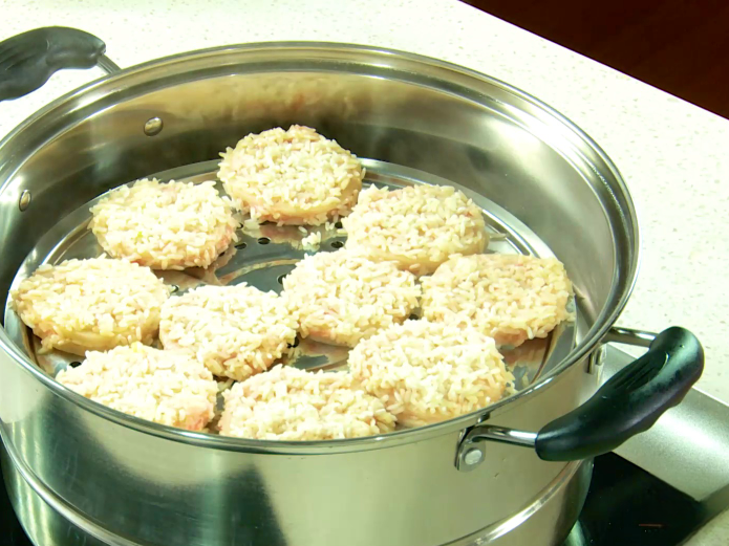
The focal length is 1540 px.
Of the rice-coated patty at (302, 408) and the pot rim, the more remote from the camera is the rice-coated patty.
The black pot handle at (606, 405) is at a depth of 0.570 m.
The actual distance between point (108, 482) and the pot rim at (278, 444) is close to 0.088 m.
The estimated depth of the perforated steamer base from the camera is 0.786 m.
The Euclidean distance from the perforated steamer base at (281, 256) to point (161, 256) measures 0.065 m.
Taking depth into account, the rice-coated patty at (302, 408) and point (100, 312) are 0.120 m apart.
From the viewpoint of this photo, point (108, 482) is 0.604 m away.
